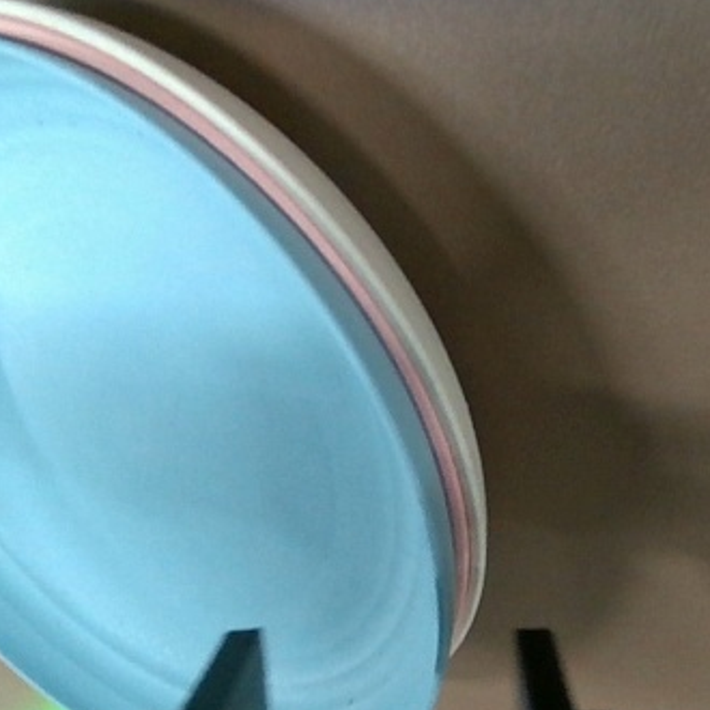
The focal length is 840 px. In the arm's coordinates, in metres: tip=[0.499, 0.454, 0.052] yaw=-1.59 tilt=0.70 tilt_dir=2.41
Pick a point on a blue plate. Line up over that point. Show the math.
Blue plate: at (95, 381)
Going straight down, the gripper lands at: (501, 496)
Error right in the image ≈ -0.111 m
Error up in the image ≈ 0.010 m
Image right, in the arm's axes = (cos(yaw), sin(yaw)) = (cos(-1.59), sin(-1.59)) = (-0.019, -1.000)
Image up, in the arm's axes = (-sin(yaw), cos(yaw)) = (1.000, -0.019)
Move = error right × image right + error up × image up = -0.111 × (-0.019, -1.000) + 0.010 × (1.000, -0.019) = (0.012, 0.111) m
Target = tip + move = (0.499, 0.454) + (0.012, 0.111) = (0.511, 0.565) m
Distance to move = √(0.012² + 0.111²) = 0.112 m
Lined up already (within 0.02 m)? 0.112 ≥ 0.02, so no
